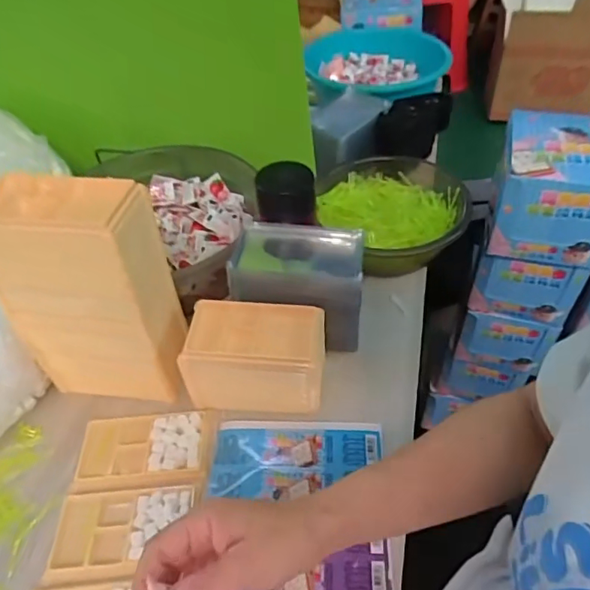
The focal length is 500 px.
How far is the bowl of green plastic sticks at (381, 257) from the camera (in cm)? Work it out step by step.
Opposite edges: (362, 264), (471, 201)
Actual size ≈ 17.3 cm
Size in the image = √((471 − 362)² + (264 − 201)²) = 126 px
Distance = focal length × actual size / size in the image = 500 × 17.3 / 126 = 68.7 cm
